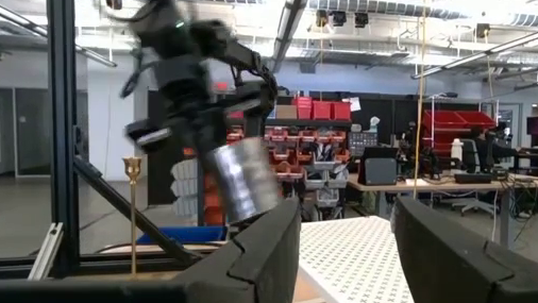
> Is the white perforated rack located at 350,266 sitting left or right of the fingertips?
Right.
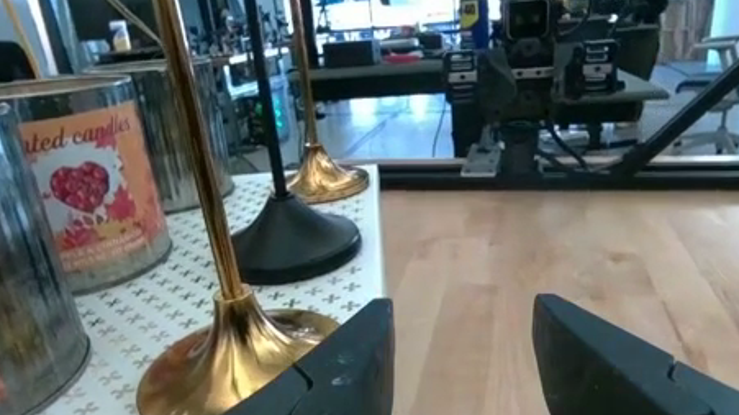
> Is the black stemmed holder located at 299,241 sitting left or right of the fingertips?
Left.
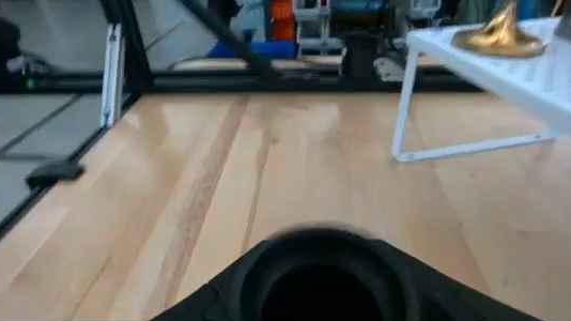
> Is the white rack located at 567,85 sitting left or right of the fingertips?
Right.
